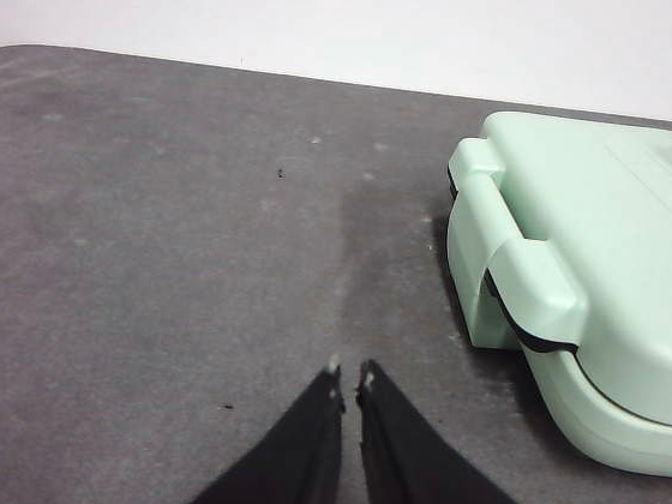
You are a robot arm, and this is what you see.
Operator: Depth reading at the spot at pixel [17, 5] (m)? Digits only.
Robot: 0.642
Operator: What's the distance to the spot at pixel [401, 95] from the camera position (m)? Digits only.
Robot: 0.675
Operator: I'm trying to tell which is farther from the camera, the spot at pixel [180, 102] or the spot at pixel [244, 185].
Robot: spot at pixel [180, 102]
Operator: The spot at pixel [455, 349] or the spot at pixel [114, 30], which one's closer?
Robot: spot at pixel [455, 349]
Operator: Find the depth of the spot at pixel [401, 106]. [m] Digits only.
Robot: 0.644
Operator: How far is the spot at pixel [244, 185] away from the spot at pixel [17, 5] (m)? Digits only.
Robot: 0.430
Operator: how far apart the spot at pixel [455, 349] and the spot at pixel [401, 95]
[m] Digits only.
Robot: 0.447
